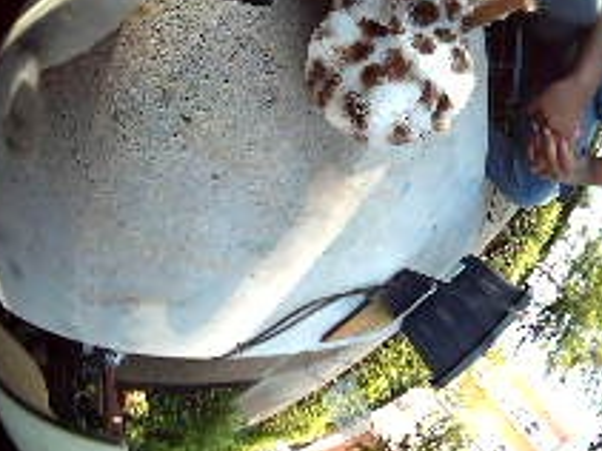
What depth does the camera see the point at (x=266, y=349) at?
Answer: 36.6 centimetres
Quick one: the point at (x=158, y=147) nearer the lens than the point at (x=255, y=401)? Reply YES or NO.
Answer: YES
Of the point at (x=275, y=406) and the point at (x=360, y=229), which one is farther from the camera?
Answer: the point at (x=275, y=406)
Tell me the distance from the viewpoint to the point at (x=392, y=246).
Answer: 31.1 centimetres
